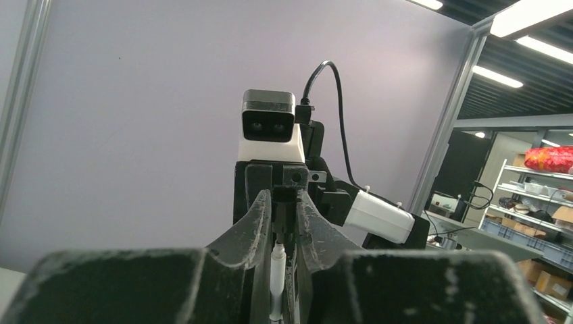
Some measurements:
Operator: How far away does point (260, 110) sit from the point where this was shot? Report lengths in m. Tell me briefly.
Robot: About 0.228 m from the camera.
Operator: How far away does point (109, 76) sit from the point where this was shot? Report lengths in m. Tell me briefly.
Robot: About 0.710 m from the camera.
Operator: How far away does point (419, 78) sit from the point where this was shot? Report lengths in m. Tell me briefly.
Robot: About 0.800 m from the camera.
